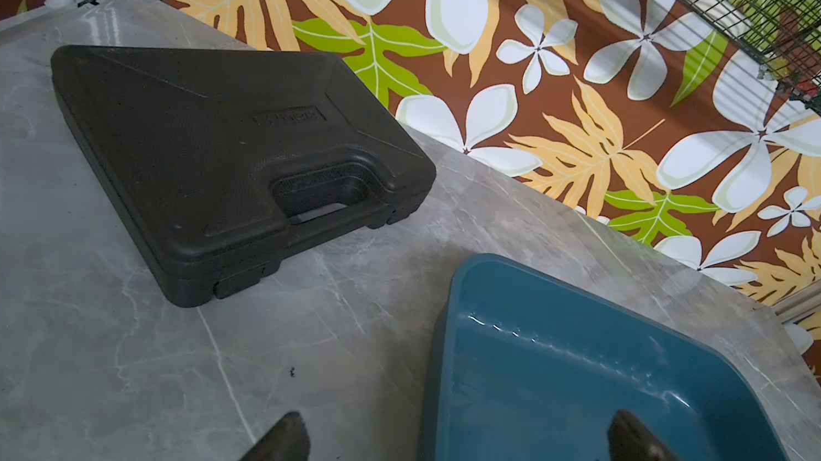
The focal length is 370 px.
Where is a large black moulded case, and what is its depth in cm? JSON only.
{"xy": [230, 142], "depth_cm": 26.3}
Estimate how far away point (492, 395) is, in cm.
30.7
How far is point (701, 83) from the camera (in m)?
0.484
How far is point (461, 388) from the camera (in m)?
0.296
